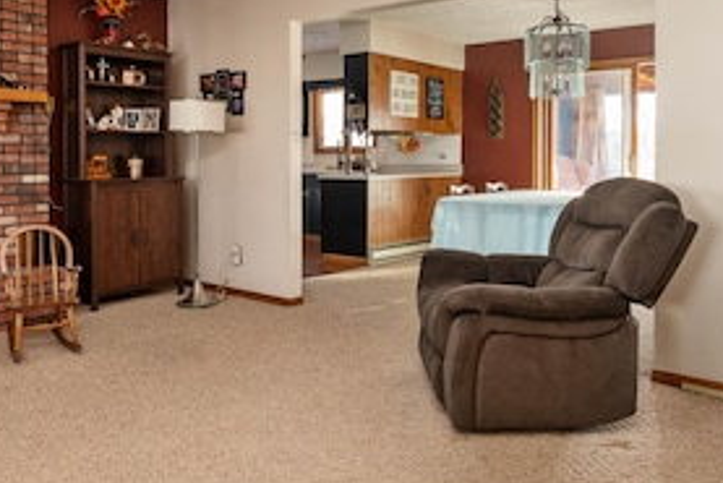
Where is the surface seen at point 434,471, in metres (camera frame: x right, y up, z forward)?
(0.25, -0.77, 2.64)

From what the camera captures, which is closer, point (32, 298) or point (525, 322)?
point (525, 322)

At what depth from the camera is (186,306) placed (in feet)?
17.1

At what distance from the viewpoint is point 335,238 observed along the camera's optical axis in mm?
7387

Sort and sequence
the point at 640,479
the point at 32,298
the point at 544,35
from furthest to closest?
the point at 544,35
the point at 32,298
the point at 640,479

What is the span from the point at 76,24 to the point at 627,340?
14.4ft

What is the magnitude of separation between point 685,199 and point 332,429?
6.40 feet

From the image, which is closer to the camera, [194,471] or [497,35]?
[194,471]

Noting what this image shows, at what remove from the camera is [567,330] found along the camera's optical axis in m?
2.89

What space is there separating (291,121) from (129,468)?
3021 mm

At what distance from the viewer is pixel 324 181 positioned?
24.3 feet

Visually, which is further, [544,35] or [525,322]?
[544,35]

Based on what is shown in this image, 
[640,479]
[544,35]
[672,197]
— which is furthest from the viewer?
[544,35]

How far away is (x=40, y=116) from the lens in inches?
193

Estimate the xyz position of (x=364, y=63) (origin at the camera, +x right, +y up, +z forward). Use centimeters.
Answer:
(2, 182, 717)

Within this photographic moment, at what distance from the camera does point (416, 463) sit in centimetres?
270

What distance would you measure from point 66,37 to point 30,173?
109 cm

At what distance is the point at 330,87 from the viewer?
817 cm

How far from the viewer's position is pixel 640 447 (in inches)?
113

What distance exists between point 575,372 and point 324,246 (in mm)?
4774

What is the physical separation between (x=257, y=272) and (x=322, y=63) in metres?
3.66

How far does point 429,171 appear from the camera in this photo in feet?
27.1

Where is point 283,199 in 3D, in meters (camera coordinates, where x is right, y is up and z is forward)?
(-0.57, 0.33, 5.27)
